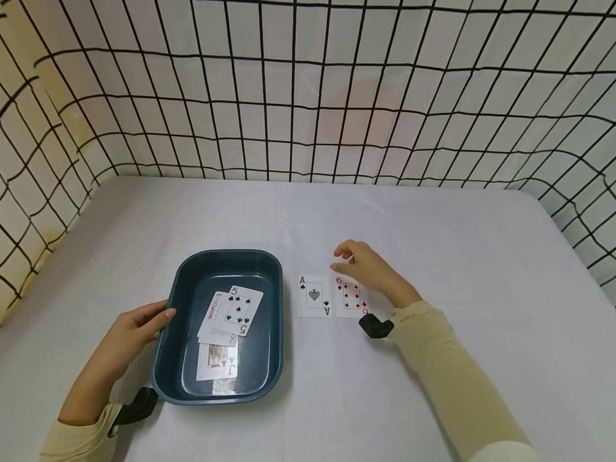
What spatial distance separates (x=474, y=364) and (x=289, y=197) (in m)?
0.474

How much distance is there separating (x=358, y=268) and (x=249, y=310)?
0.627ft

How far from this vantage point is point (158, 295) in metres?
0.510

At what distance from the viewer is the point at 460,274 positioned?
0.583 meters

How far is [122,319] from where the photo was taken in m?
0.391

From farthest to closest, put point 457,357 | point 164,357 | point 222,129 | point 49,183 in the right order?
1. point 222,129
2. point 49,183
3. point 164,357
4. point 457,357

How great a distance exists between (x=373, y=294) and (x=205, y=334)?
11.16 inches

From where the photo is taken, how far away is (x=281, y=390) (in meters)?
0.427

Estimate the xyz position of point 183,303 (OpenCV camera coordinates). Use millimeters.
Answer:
(-199, 129, 488)

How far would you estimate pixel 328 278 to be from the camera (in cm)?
55.6

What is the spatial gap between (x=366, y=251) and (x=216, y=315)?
0.867 ft

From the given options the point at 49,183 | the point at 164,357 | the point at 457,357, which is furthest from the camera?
the point at 49,183

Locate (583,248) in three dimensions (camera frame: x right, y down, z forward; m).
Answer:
(0.547, 0.038, 0.637)

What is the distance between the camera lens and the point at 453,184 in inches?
29.57

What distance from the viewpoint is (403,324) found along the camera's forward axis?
1.336 ft

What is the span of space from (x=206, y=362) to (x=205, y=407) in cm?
6.1

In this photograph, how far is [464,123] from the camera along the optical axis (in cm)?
61.1

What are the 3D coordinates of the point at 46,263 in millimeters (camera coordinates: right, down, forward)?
(-461, 63, 528)

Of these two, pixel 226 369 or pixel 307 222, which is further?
pixel 307 222

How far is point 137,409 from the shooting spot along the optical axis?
358 millimetres

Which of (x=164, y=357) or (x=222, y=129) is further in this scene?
(x=222, y=129)

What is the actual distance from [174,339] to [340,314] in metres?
0.258

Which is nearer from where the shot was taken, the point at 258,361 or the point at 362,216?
the point at 258,361
